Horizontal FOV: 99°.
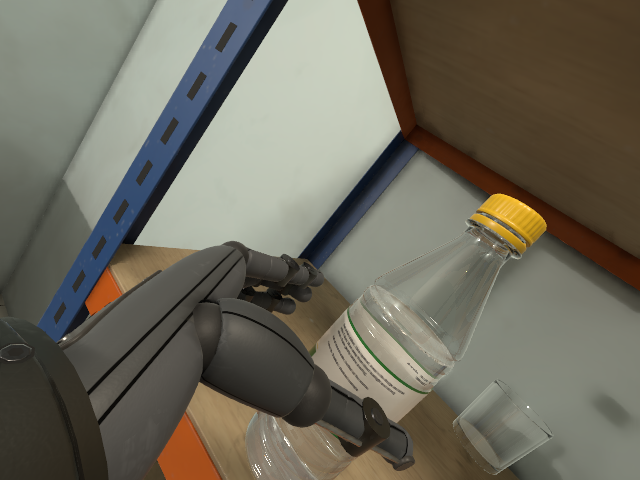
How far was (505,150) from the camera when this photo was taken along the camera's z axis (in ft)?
1.23

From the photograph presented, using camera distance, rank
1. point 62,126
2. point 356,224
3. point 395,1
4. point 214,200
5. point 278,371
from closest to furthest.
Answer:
1. point 278,371
2. point 395,1
3. point 356,224
4. point 214,200
5. point 62,126

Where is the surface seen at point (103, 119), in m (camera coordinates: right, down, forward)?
(-0.798, -0.444, 1.014)

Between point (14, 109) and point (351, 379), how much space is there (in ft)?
4.40

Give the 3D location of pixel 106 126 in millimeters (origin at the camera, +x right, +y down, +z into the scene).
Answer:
(-776, -412, 1001)

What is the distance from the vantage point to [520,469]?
411 millimetres

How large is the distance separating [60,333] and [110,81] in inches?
45.09

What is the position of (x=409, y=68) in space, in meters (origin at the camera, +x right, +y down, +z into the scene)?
(0.119, -0.228, 0.366)

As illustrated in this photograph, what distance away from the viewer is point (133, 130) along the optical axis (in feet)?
3.04

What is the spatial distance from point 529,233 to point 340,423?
0.12 metres

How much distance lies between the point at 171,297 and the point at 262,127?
693mm

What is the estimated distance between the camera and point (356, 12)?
1.999ft

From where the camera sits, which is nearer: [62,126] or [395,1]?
[395,1]

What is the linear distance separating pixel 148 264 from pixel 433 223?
1.445ft

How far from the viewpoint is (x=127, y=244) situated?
25.9 cm

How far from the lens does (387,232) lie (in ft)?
1.74

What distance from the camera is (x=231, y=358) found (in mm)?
72

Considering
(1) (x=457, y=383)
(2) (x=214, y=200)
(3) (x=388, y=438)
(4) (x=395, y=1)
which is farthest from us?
(2) (x=214, y=200)

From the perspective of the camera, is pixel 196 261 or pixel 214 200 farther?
pixel 214 200

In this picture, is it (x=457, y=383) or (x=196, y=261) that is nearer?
(x=196, y=261)

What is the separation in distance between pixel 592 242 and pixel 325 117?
51.9 centimetres

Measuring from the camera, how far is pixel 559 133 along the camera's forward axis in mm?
274

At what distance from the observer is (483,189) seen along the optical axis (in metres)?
0.46
